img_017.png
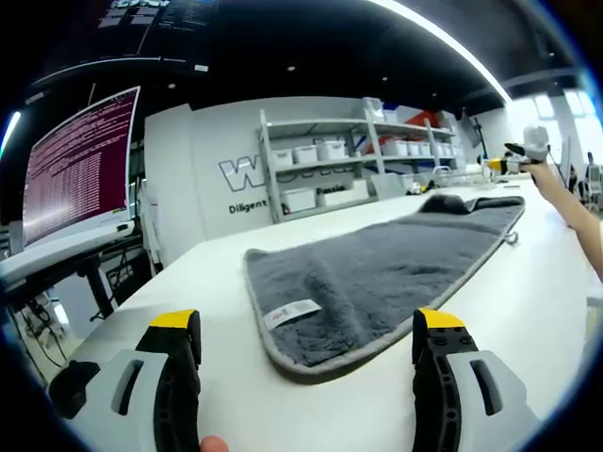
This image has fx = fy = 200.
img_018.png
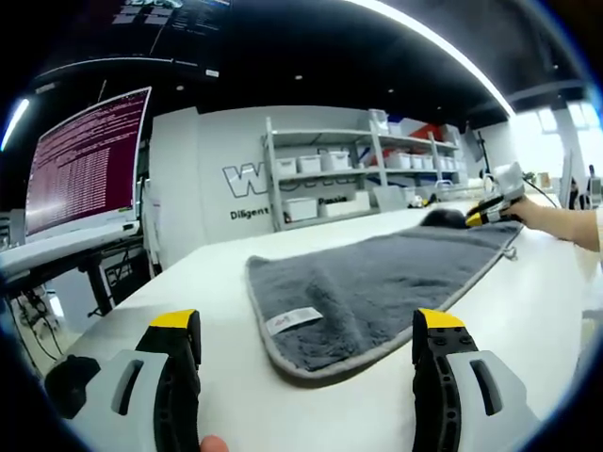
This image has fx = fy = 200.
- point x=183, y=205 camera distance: 2.2 metres
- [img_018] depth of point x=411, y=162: 2.9 metres
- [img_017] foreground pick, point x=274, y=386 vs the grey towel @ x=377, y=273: Point x=274, y=386
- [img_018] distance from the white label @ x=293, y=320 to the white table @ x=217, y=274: 0.3 metres
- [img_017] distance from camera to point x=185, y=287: 0.3 metres
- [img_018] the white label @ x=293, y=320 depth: 0.2 metres
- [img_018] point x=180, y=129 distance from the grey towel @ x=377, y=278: 3.0 metres
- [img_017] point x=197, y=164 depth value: 2.4 metres
